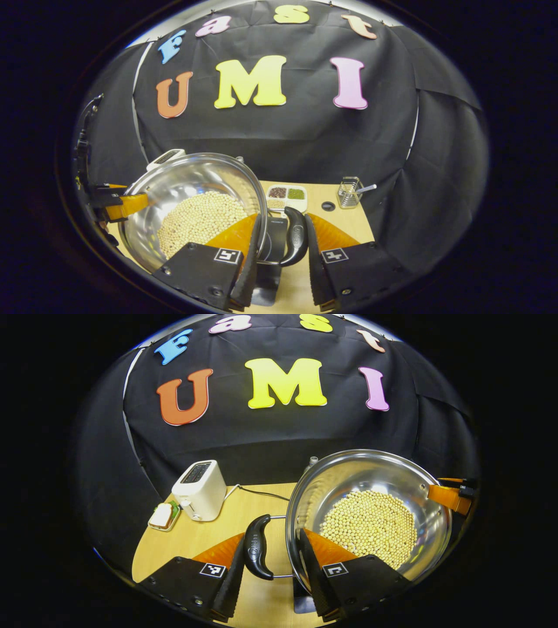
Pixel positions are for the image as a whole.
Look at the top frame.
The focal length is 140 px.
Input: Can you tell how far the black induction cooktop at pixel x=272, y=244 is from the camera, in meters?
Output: Close to 0.298 meters.
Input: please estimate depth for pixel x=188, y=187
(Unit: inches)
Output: Maybe 8.9 inches.
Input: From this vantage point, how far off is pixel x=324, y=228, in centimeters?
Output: Maybe 10.3 centimeters.
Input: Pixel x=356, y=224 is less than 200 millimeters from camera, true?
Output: no
